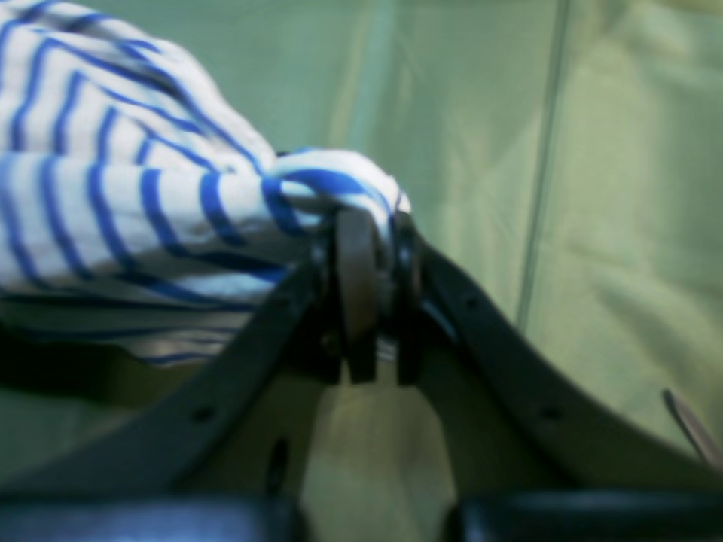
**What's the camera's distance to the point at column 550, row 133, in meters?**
Somewhere near 0.282 meters.

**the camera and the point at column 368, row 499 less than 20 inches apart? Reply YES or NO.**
YES

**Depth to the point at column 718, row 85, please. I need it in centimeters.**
I'd estimate 30.1 centimeters.

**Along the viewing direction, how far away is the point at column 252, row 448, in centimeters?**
Close to 6.3 centimeters.

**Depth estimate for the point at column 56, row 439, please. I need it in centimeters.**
21.3 centimeters from the camera.

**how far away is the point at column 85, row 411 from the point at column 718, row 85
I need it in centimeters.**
I get 47.5 centimeters.

